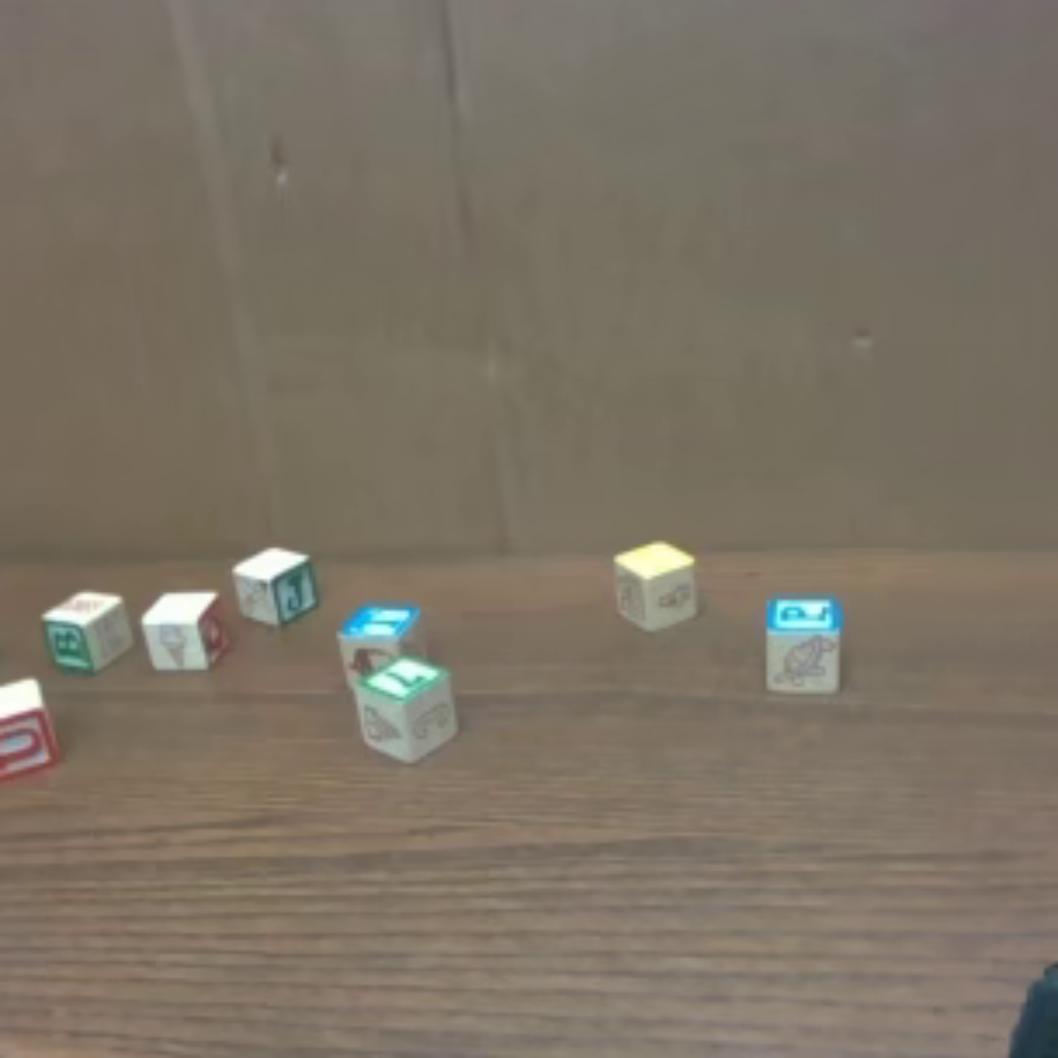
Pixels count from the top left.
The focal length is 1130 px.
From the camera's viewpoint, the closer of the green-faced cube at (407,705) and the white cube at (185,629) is the green-faced cube.
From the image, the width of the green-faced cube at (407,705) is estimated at 1.6 in.
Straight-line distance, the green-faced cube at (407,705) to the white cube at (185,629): 6.1 in.
